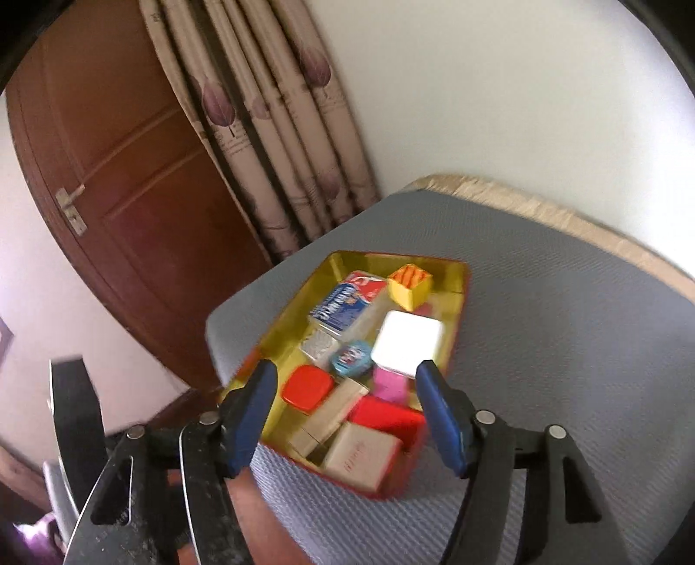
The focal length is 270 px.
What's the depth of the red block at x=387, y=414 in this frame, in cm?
18.2 cm
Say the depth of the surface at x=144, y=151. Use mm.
551 mm
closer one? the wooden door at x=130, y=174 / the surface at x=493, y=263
the surface at x=493, y=263
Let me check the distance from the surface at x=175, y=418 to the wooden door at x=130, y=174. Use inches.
38.9 in
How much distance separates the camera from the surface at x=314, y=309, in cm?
29.5 cm
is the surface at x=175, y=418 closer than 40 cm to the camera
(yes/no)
no
